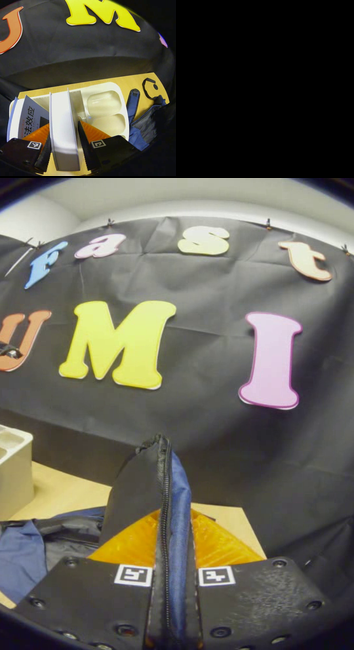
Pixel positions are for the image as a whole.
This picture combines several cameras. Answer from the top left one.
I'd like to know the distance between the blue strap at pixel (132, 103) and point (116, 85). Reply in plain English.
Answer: I'd say 22.9 centimeters.
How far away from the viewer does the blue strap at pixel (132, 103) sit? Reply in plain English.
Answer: Roughly 33.2 centimeters.
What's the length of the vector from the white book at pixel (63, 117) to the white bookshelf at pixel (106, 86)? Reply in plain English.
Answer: Roughly 13.4 centimeters in a straight line.
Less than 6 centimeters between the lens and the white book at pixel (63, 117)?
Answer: No
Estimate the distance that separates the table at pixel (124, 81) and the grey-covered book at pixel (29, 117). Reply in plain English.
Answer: My estimate is 47.6 centimeters.
